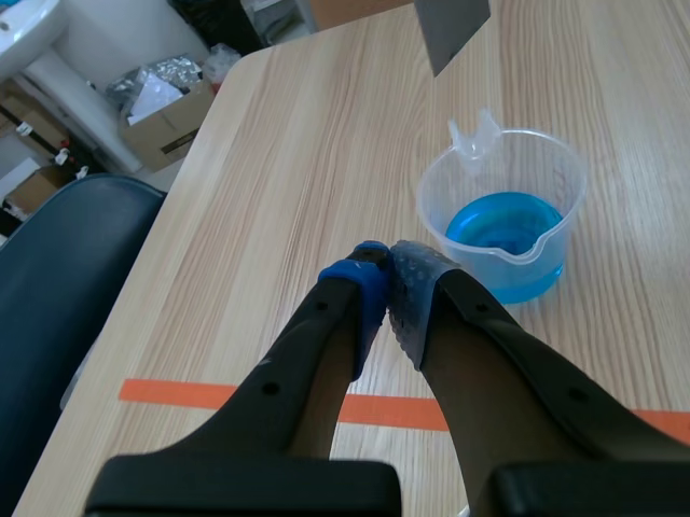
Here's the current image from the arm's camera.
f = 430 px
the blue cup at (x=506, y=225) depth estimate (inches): 12
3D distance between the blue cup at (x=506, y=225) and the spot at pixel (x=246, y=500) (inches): 12
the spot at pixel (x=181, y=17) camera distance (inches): 83
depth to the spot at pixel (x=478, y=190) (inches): 12
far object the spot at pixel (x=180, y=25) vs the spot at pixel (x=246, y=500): spot at pixel (x=180, y=25)
